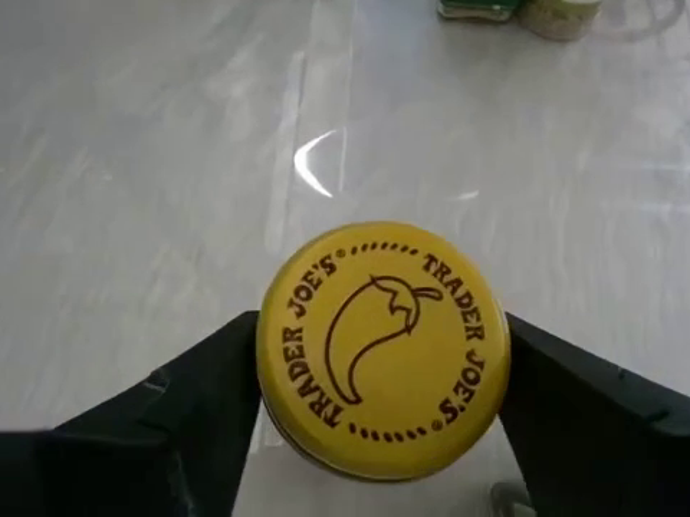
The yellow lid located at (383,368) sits 8.5 cm from the camera.
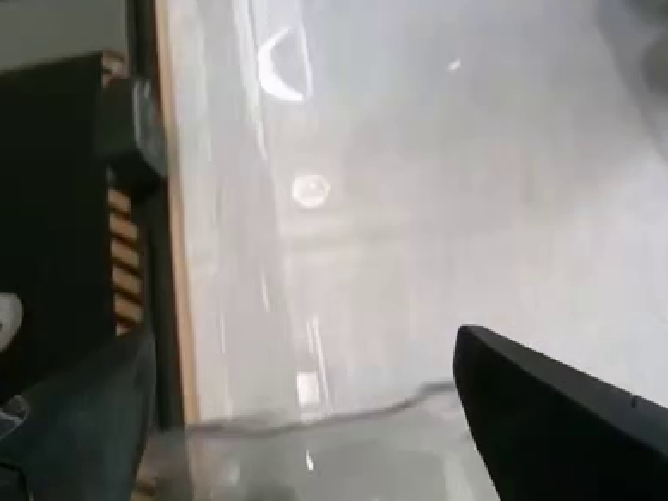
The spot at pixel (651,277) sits 31.4 cm from the camera.
